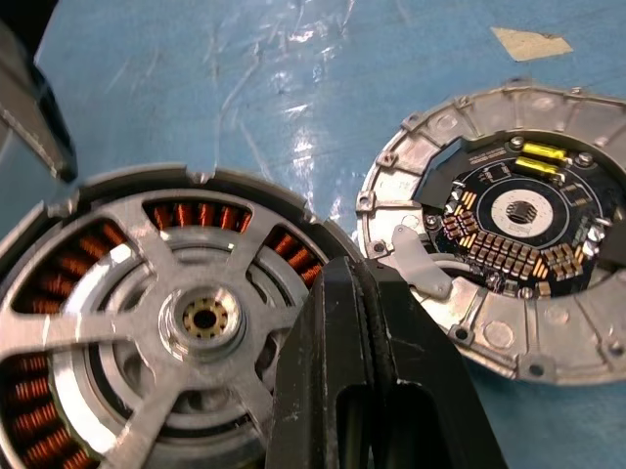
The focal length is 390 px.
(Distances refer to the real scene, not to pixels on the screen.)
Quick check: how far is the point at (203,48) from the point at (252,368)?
~21 cm
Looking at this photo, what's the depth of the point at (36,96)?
Close to 9 cm.
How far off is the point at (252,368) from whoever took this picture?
The point at (252,368) sits about 9 cm away.
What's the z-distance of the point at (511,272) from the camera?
Somewhere near 12 cm.
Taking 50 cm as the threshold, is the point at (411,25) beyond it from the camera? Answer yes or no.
no
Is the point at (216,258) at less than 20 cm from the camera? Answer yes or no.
yes
